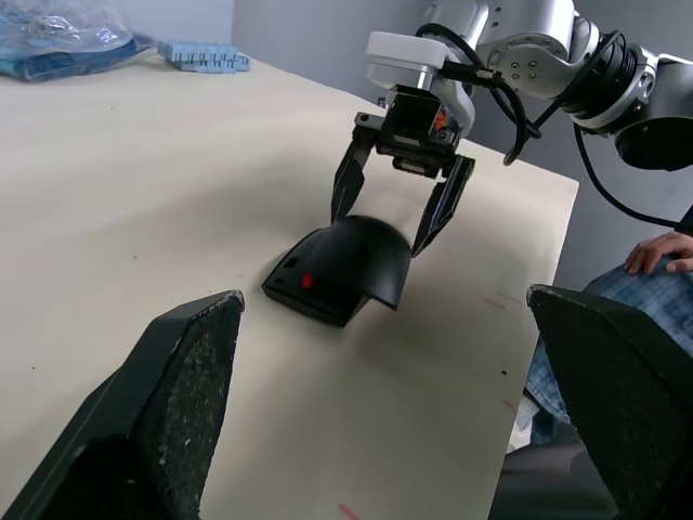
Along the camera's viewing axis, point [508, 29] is 27.8 centimeters out.
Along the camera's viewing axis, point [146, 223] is 29.6 centimeters out.
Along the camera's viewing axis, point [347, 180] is 32.4 centimeters out.
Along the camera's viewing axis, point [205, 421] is 7.6 centimeters out.
